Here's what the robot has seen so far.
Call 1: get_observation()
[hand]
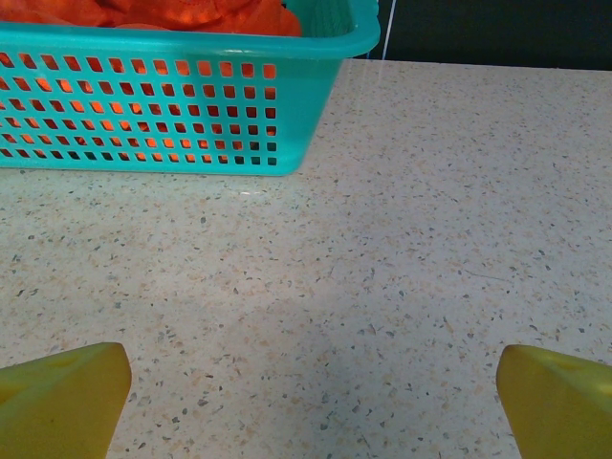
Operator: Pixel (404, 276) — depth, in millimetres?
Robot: 211 mm
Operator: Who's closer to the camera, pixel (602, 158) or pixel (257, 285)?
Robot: Pixel (257, 285)
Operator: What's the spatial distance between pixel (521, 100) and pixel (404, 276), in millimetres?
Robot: 264 mm
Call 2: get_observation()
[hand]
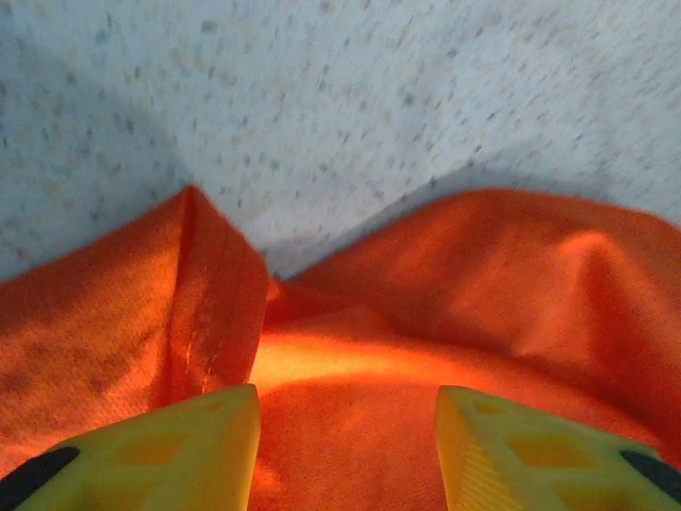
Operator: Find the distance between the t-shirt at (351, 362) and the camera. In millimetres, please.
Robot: 133 mm
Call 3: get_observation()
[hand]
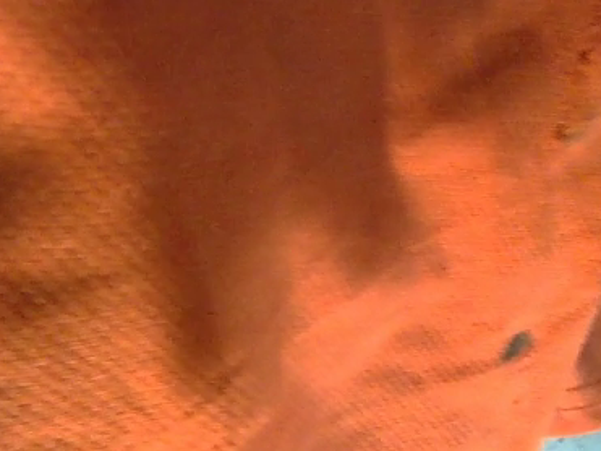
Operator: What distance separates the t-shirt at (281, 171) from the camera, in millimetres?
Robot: 94 mm
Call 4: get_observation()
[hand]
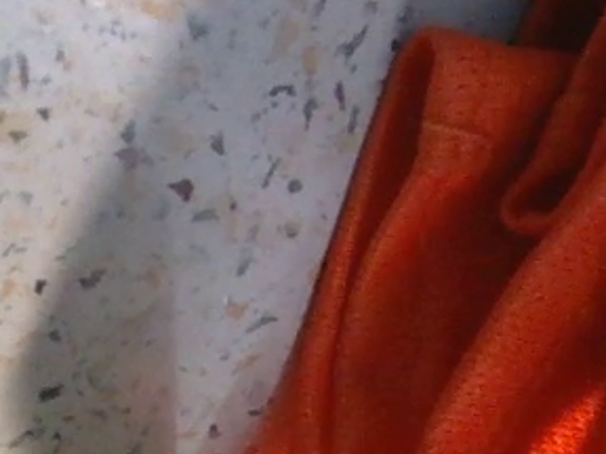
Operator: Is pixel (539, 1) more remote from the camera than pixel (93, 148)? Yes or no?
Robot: Yes
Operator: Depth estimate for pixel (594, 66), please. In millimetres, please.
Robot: 82 mm
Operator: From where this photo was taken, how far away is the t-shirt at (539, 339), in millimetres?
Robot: 80 mm
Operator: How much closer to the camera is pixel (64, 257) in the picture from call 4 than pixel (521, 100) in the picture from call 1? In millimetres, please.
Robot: 296 mm
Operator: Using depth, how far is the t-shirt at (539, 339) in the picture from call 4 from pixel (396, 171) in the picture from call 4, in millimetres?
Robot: 21 mm
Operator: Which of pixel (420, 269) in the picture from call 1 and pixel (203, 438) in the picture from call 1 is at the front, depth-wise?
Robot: Pixel (203, 438) in the picture from call 1
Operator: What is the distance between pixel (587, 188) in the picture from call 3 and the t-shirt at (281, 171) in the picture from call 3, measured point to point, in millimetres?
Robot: 73 mm
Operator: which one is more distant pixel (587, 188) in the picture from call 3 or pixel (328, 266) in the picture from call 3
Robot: Pixel (587, 188) in the picture from call 3
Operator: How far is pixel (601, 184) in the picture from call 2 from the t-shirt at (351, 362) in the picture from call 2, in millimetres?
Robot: 157 mm
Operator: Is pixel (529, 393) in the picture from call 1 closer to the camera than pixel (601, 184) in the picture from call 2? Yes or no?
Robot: Yes
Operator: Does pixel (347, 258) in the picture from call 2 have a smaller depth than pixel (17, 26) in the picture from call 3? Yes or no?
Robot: No
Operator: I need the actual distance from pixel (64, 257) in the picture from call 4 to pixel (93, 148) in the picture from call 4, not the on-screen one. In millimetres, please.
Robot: 9 mm
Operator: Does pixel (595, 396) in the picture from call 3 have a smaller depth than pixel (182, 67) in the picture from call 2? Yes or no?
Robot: No
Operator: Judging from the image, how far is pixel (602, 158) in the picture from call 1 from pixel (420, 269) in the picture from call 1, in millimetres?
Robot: 212 mm
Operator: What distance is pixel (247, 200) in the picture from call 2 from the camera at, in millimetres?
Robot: 131 mm
